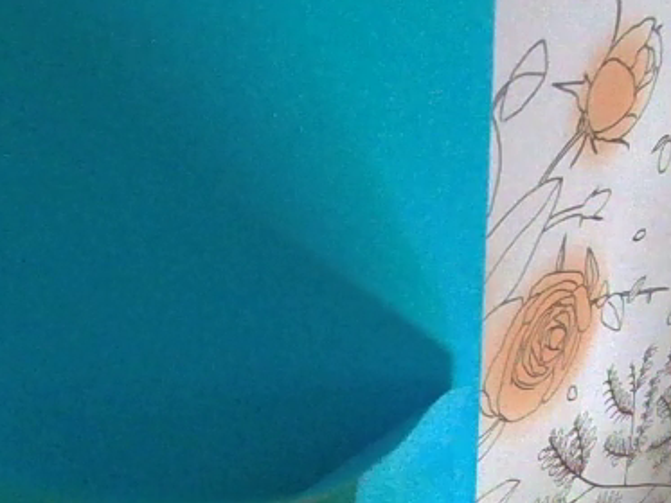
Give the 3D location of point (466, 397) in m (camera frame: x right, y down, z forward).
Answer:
(0.018, 0.021, 0.097)

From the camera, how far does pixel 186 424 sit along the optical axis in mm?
65

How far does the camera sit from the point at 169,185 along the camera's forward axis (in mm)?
56

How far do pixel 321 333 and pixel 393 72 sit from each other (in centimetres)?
2.7

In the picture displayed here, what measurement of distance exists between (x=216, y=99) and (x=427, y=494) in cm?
6.7

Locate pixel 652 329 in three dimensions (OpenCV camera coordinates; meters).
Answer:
(0.064, 0.016, 0.141)

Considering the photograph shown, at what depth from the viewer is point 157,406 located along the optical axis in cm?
6.2

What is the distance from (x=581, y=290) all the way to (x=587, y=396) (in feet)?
0.092

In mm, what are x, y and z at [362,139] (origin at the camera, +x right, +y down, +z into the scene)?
(3, -11, 68)

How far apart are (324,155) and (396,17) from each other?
0.56 inches

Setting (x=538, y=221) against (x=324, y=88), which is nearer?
(x=324, y=88)

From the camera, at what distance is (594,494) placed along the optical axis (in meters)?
0.152

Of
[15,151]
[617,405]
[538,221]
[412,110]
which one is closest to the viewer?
[15,151]

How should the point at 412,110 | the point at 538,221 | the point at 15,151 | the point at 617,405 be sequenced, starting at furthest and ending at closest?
the point at 617,405 > the point at 538,221 > the point at 412,110 > the point at 15,151

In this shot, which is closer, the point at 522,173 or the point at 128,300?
the point at 128,300

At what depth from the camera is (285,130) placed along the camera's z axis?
0.203 ft

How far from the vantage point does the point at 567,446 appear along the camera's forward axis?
5.17 inches

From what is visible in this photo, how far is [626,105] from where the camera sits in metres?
0.102

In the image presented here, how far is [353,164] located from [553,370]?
6.4cm

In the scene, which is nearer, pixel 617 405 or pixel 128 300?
pixel 128 300

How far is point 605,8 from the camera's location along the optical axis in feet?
0.296

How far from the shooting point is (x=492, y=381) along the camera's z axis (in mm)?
102

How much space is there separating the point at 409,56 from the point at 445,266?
0.026m
